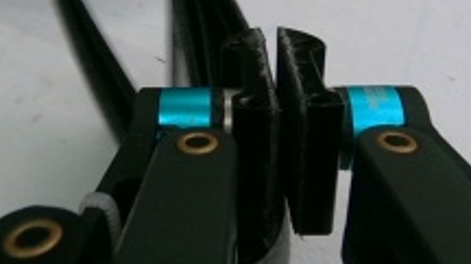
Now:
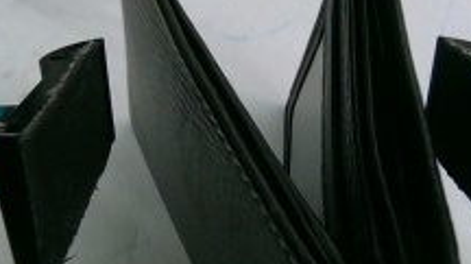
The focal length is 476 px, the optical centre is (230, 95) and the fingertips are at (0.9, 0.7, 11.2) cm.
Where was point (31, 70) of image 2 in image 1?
[40, 95]
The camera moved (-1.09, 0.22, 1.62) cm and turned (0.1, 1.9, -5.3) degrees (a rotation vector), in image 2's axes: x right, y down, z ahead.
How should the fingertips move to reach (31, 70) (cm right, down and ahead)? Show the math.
In image 1: (40, 95)
Lens distortion: small
Without the rotation = (40, 95) rotated by (-0.1, -1.9, 5.3) degrees = (22, 77)
Parallax in x = 22 − 31 = -9 px, too small to triangulate
Estimated depth ≈ 20.0 cm
Right of the camera = (x − centre x) × depth ÷ focal length = (31 − 230) × 20.0 ÷ 476 = -8.4 cm
Down from the camera = (y − centre y) × depth ÷ focal length = (70 − 95) × 20.0 ÷ 476 = -1.1 cm
Offset = (right, down, depth) − fingertips = (-8.4, -1.1, 20.0) − (0.9, 0.7, 11.2) = (-9.3, -1.8, 8.8) cm
Between the fingers? no
